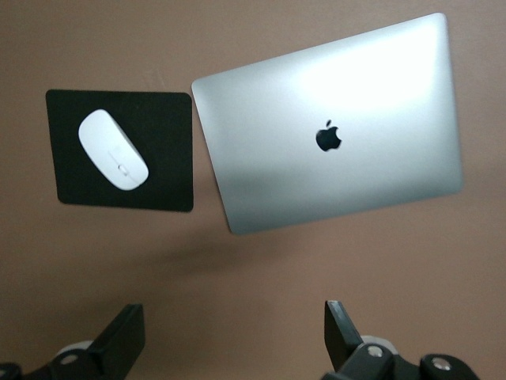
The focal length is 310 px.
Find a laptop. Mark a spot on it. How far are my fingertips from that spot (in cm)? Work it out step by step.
Where the fingertips would meet: pixel (236, 309), depth: about 16.4 cm
Laptop: pixel (336, 128), depth: about 38.2 cm
Forward = object depth - fingertip depth = 38.2 - 16.4 = 21.8 cm
Right of the fingertips: about 11.1 cm
Down from the fingertips: about -14.3 cm
Straight-line distance = sqrt(forward^2 + right^2 + down^2) = sqrt(21.8^2 + 11.1^2 + (-14.3)^2) = 28.3 cm
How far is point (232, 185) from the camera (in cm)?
41.3
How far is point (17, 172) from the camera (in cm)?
44.8
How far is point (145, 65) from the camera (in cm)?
39.3
